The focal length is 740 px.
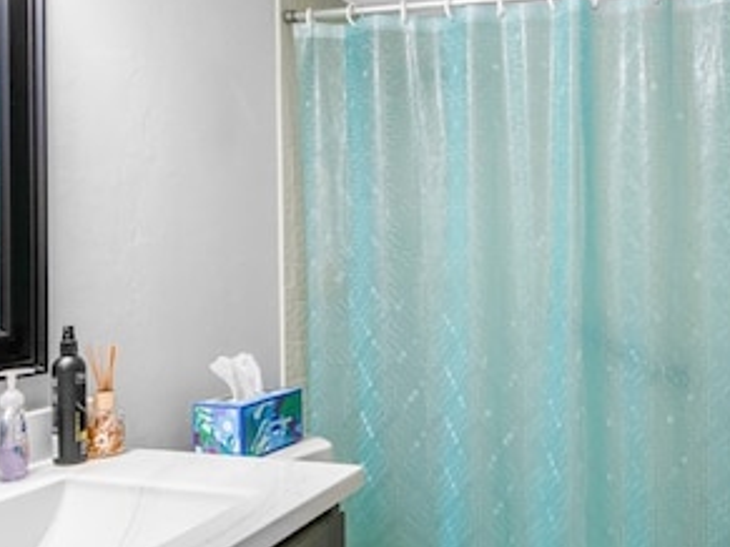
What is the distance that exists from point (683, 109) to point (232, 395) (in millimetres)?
1259

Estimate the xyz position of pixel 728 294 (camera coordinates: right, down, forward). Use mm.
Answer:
(840, 49, 1592)

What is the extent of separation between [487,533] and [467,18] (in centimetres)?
132

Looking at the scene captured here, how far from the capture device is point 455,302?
1.90m

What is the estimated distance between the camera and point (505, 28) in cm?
184

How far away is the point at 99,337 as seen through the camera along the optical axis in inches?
61.2

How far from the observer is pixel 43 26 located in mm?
1448

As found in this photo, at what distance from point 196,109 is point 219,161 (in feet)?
0.44

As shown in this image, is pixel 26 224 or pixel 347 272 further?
pixel 347 272

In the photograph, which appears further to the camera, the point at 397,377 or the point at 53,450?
the point at 397,377

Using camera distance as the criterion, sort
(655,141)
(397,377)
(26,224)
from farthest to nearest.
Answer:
(397,377) → (655,141) → (26,224)

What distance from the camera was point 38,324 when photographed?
56.3 inches

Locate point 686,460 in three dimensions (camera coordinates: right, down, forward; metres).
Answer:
(0.76, 0.44, 1.64)

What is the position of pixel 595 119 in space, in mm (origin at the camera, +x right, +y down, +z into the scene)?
(566, -376, 1746)

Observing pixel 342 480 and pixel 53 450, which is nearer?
pixel 342 480

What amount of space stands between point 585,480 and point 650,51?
1044mm

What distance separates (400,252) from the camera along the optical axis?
198 centimetres

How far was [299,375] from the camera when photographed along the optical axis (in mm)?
2116

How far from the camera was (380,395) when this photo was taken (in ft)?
6.54

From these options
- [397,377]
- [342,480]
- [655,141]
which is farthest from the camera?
[397,377]

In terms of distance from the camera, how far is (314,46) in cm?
210

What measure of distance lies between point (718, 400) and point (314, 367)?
3.48ft

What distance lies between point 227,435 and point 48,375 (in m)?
0.36
